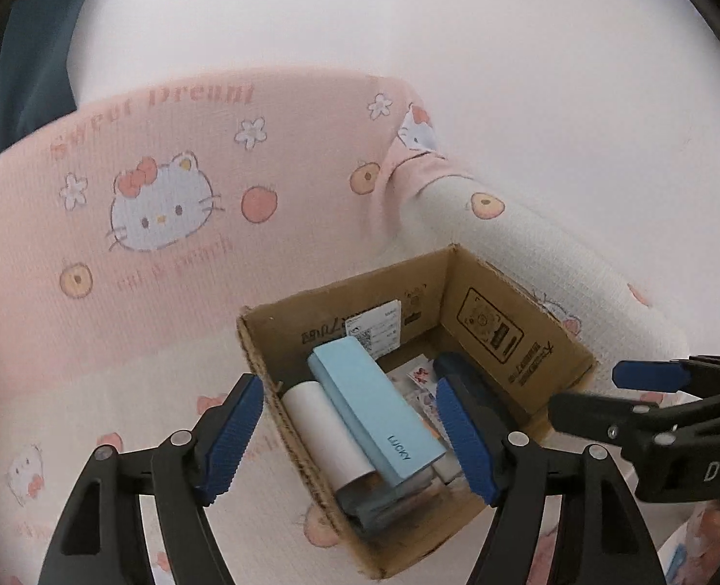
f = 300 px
Is an open cardboard box visible? Return a boolean. Answer: True
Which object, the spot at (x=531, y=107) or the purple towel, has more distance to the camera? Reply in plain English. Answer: This photo doesn't show any purple towel.
The spot at (x=294, y=373) — depth? Reply in plain English. Answer: The camera is separated from the spot at (x=294, y=373) by 320mm.
Point to the light blue case. Answer: (x=379, y=410)
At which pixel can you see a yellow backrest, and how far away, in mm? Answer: I'd need a view that shows the yellow backrest, and this one doesn't.
Which has the lower depth value, the white roll or the spot at (x=125, y=376)? Reply in plain English. Answer: Of the white roll and the spot at (x=125, y=376), nearest the camera position is the white roll.
